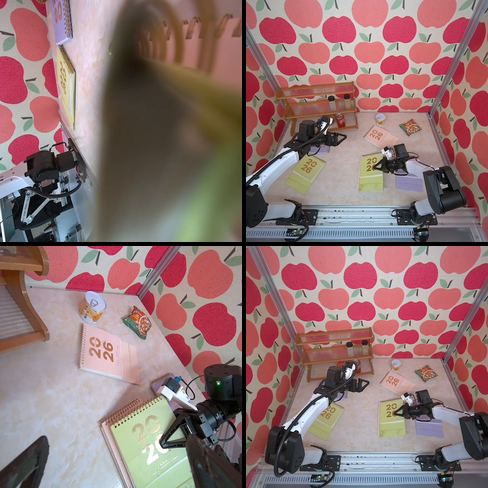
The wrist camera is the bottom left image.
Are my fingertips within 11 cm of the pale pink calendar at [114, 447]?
No.
